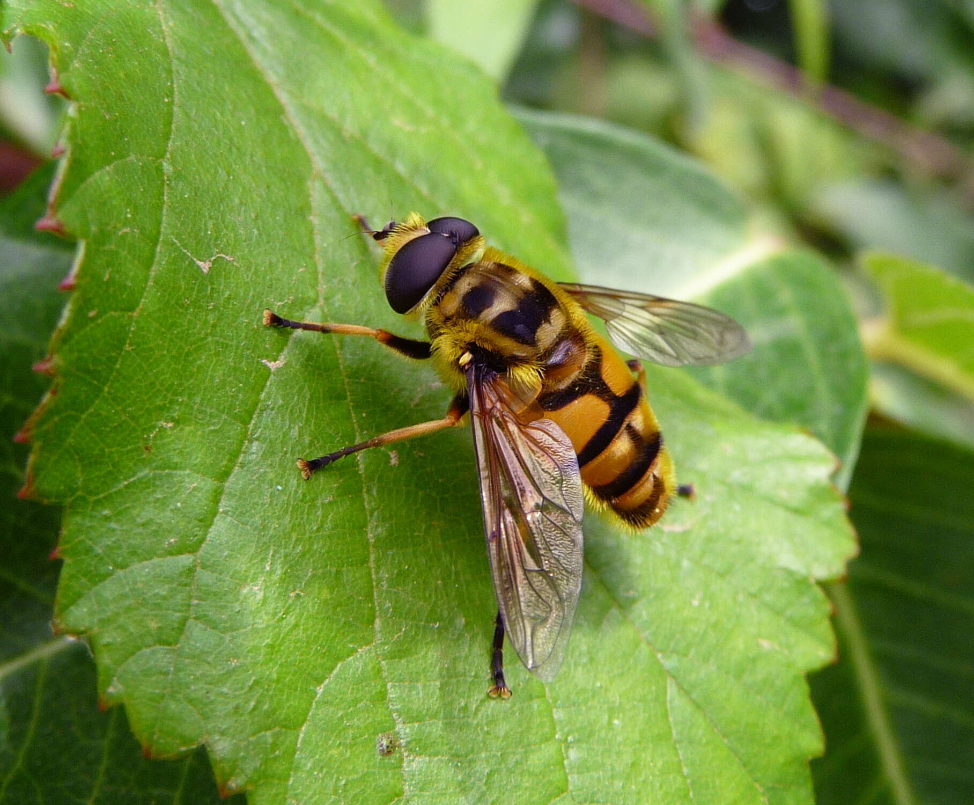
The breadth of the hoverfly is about 0.015 meters.
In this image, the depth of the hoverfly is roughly 0.044 meters.
